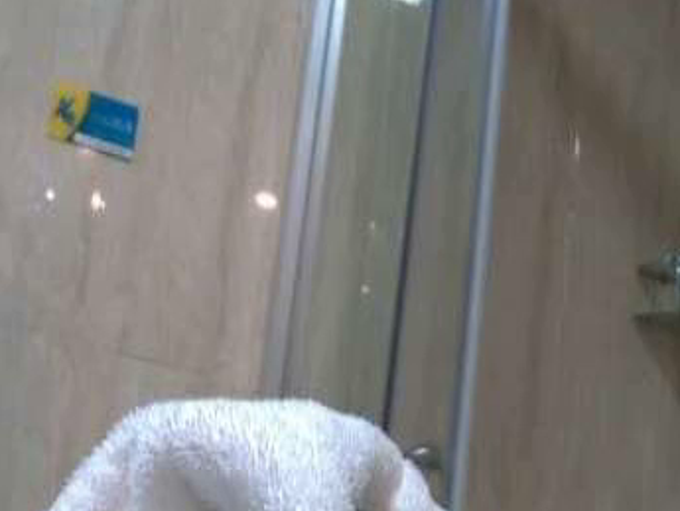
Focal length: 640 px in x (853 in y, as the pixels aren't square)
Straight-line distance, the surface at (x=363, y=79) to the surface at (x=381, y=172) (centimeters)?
Approx. 11.3 centimeters

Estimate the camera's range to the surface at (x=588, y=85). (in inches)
Approx. 46.9 inches

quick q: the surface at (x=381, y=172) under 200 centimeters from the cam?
Yes

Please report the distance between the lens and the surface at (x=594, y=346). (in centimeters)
Approx. 112.7 centimeters

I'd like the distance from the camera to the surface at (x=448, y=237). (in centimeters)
Approx. 58.2 centimeters

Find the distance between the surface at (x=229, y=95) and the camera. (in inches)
Approx. 38.5 inches

